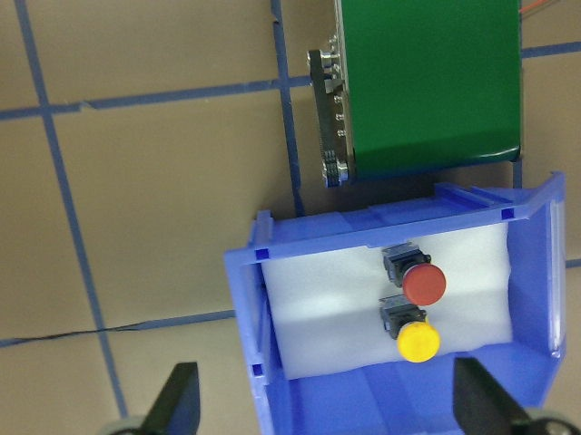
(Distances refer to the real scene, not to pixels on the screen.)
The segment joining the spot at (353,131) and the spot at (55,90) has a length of 296 mm.
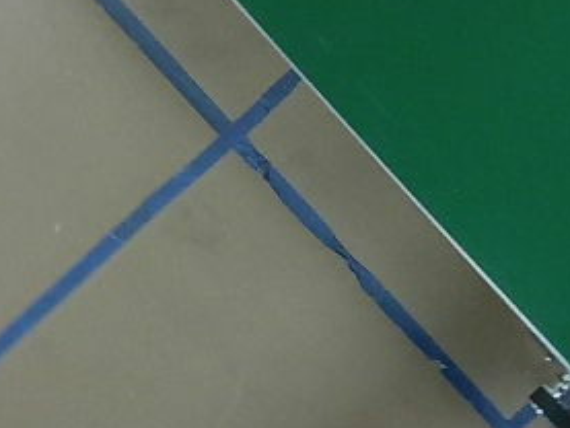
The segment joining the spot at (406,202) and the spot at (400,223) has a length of 12 mm.
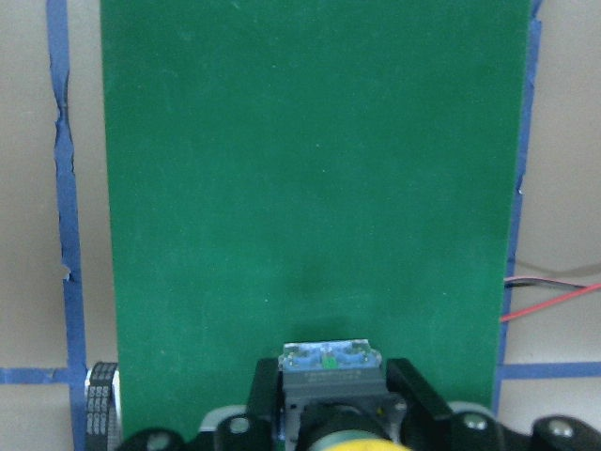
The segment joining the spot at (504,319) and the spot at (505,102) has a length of 140 mm.
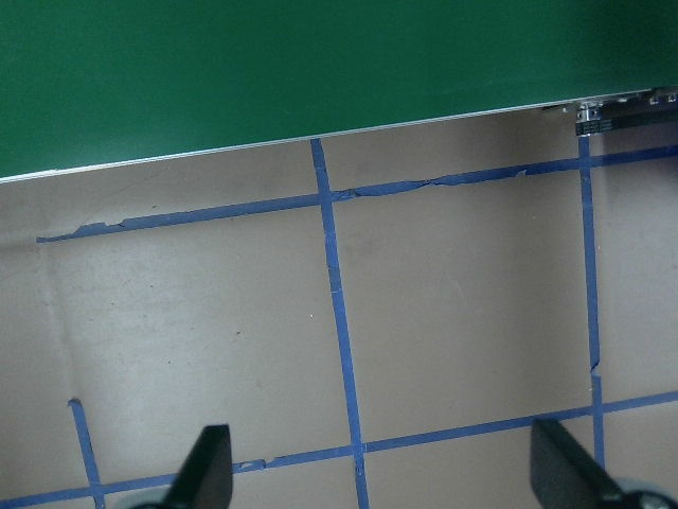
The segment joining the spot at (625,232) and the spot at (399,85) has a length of 266 mm.
